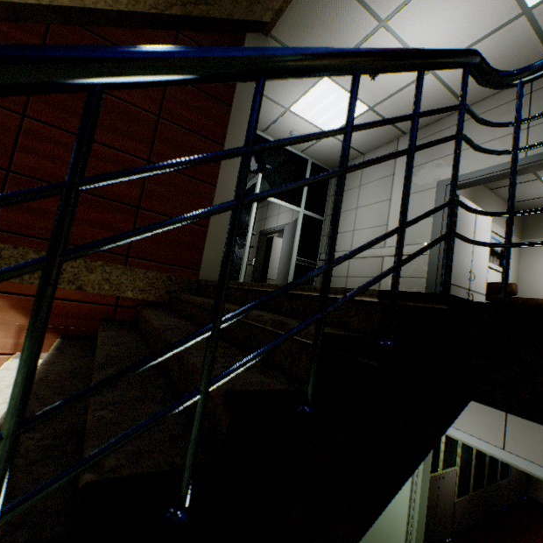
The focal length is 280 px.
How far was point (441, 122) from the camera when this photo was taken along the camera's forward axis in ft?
15.0

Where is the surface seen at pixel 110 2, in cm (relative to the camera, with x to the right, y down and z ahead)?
(-141, -237, 249)

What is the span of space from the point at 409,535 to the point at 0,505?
5159mm

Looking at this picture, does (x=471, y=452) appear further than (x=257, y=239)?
No

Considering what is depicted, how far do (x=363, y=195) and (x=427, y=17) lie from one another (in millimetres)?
2930

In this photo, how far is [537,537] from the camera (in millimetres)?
5014

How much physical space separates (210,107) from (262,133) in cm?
280

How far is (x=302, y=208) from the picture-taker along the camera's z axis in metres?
6.33

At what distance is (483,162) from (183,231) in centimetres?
417

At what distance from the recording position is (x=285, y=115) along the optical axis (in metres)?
5.15

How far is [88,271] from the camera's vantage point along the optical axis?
2.62 m

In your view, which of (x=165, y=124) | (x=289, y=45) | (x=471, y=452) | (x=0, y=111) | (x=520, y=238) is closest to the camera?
(x=0, y=111)

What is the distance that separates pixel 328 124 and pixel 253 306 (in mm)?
5503

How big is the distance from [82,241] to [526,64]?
5.48 meters

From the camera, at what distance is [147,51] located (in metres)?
0.48

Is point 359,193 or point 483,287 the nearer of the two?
point 483,287

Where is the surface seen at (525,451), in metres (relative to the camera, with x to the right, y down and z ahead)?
(2.73, 1.93, 2.97)

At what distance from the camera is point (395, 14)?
3159 mm

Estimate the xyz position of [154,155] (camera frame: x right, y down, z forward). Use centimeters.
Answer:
(-122, -121, 294)

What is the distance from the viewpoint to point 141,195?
2875 millimetres

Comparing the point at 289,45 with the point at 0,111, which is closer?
the point at 0,111

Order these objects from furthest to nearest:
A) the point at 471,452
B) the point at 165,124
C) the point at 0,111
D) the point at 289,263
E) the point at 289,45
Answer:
the point at 289,263 > the point at 471,452 > the point at 289,45 > the point at 165,124 > the point at 0,111

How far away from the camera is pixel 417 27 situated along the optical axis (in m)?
3.25
